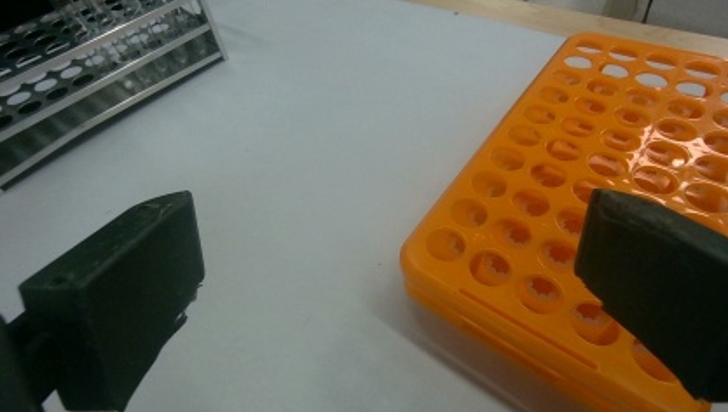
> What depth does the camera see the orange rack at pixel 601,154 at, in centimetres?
Along the camera's viewing axis, the orange rack at pixel 601,154 is 20.6 centimetres out.
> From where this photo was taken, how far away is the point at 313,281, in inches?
The distance between the lens and the point at 313,281 is 9.0 inches.
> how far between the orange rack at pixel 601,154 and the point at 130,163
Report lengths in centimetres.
The Euclidean distance from the orange rack at pixel 601,154 to the point at 130,163 measures 34.6 centimetres.
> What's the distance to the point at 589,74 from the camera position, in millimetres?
The point at 589,74 sits 250 millimetres from the camera.
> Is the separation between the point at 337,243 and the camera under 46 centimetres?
yep
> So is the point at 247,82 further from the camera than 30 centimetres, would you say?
yep
